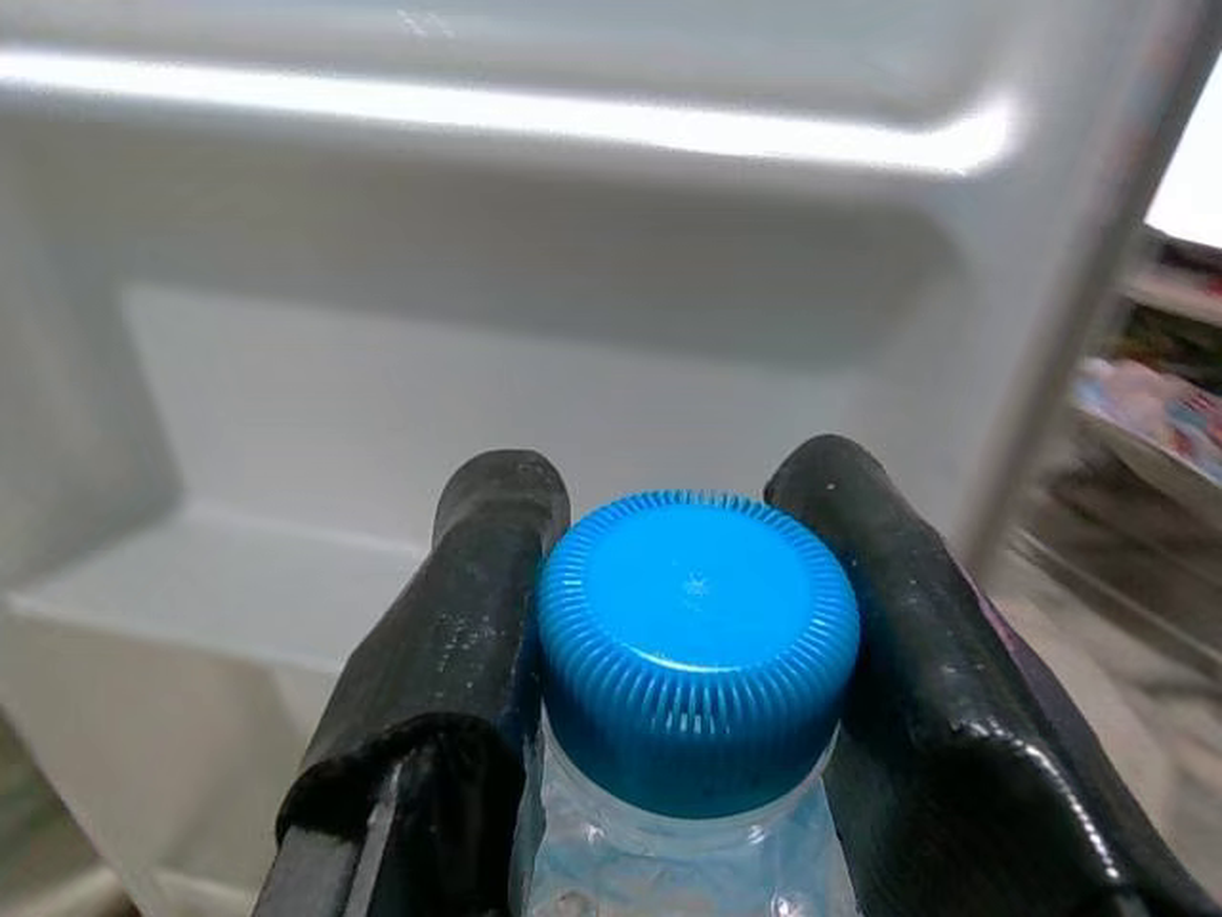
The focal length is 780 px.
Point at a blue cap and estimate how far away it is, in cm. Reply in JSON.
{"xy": [697, 616], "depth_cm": 6.6}
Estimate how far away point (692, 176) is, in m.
0.20
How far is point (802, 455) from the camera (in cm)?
9.6
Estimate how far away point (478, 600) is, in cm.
6.6
